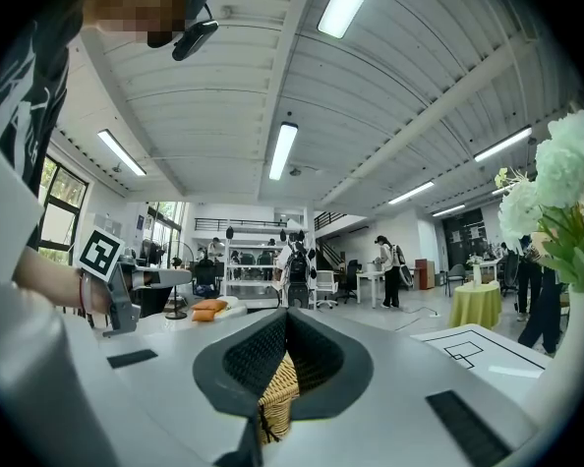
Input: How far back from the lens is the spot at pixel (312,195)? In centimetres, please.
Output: about 412 cm
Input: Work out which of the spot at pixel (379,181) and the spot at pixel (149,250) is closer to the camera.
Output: the spot at pixel (379,181)
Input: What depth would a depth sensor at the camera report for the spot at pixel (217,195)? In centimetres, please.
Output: about 371 cm
